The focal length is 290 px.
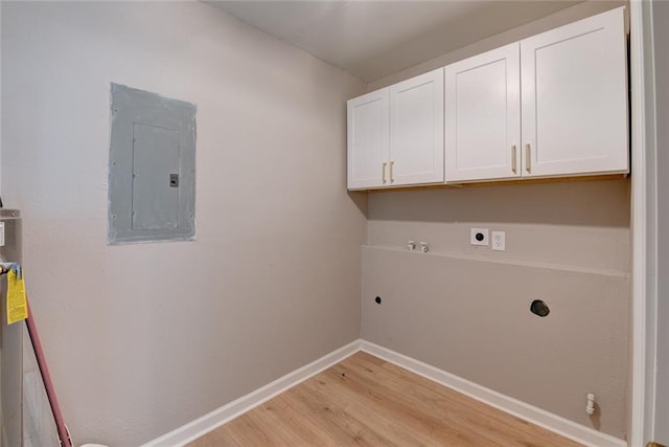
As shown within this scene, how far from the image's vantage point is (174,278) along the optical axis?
5.45ft

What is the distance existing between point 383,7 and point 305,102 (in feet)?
2.74

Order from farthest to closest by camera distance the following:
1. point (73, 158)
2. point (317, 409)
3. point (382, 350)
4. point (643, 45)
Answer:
point (382, 350) > point (317, 409) > point (73, 158) > point (643, 45)

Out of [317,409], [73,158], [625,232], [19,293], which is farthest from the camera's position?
[317,409]

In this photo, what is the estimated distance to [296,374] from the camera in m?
2.29

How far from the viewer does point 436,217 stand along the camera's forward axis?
2.41 metres

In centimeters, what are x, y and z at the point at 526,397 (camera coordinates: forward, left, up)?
(190, -126, -114)

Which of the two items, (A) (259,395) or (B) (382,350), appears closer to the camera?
(A) (259,395)

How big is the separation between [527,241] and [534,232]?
7 cm

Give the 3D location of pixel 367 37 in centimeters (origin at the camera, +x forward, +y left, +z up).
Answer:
(213, -24, 138)

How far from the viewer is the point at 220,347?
1.87 metres

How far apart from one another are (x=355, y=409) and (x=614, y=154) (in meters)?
2.11

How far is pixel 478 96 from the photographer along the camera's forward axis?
1.87 metres

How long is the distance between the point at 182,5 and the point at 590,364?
10.4 feet

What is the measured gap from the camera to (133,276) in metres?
1.52

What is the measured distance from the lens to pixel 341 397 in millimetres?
2102

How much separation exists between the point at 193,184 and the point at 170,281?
57cm

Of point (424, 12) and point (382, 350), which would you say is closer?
point (424, 12)

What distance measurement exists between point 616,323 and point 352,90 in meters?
2.57

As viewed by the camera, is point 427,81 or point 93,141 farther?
point 427,81

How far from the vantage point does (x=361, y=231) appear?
2.86 m

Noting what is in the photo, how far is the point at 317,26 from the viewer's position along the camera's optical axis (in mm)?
2006

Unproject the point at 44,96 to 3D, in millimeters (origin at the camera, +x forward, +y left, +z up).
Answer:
(1268, 1275, 556)
